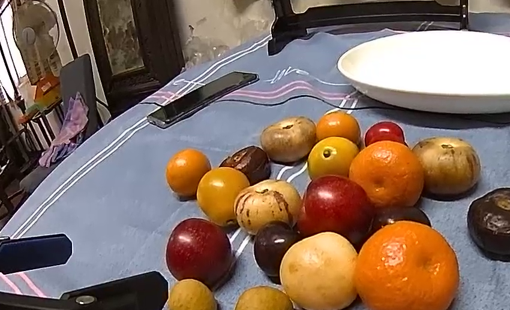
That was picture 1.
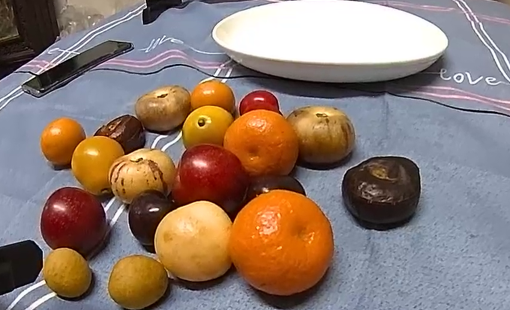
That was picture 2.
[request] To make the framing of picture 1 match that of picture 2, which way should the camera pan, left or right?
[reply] Right.
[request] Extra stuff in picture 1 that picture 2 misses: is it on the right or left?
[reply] Left.
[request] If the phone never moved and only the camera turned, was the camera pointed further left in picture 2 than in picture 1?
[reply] No.
